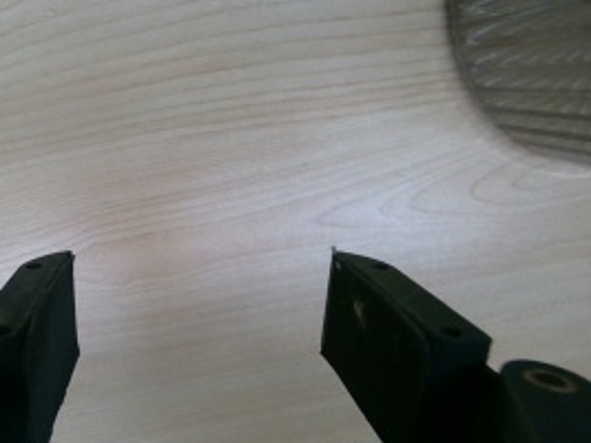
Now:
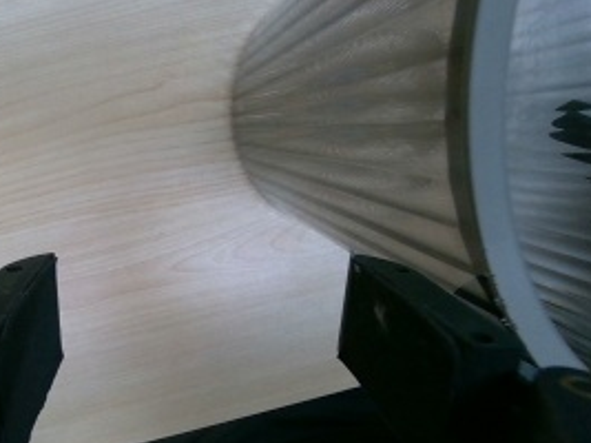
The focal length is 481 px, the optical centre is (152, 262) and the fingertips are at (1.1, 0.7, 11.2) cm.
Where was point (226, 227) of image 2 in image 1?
[408, 158]
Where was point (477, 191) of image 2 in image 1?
out of view
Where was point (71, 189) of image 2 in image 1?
[169, 82]
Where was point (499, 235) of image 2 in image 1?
out of view
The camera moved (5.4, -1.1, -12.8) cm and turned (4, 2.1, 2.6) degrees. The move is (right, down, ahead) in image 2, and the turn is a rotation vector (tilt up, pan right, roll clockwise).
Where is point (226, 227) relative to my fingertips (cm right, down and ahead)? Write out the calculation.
In image 1: (408, 158)
Lens distortion: small
Corrected for the turn = (408, 158) rotated by (-4, -2.1, -2.6) degrees = (379, 184)
Disparity in x = 379 - 226 = 153 px
Pixels from centre = 379 - 152 = 227 px
Depth = (focal length * move right - pixels from centre * move ahead) / disparity = (481 * 5.4 - 227 * (-12.8)) / 153 = (2597.4 - (-2905.6)) / 153 = 5503 / 153 = 36.0 cm
Right of the camera = (x - centre x) * depth / focal length = (226 - 152) * 36.0 / 481 = 5.5 cm
Down from the camera = (y - centre y) * depth / focal length = (227 - 262) * 36.0 / 481 = -2.6 cm
From the fingertips = (right, down, depth) - fingertips = (5.5, -2.6, 36.0) - (1.1, 0.7, 11.2) = (4.4, -3.3, 24.8) cm
Would the fingertips close on that exact spot? no
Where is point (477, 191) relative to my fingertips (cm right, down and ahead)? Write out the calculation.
In image 1: out of view, so can't triangulate
Depth ~ 9.7 cm
Right of the camera = (x - centre x) * depth / focal length = (477 - 152) * 9.7 / 481 = 6.6 cm
Down from the camera = (y - centre y) * depth / focal length = (191 - 262) * 9.7 / 481 = -1.4 cm
From the fingertips = (right, down, depth) - fingertips = (6.6, -1.4, 9.7) - (1.1, 0.7, 11.2) = (5.5, -2.1, -1.5) cm
Would the fingertips close on that exact spot? no
